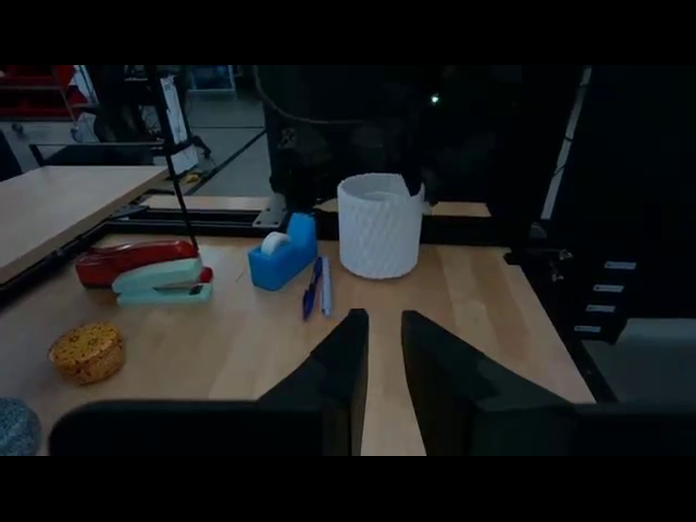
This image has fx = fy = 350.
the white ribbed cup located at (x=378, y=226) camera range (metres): 0.458
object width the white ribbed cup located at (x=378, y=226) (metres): 0.115
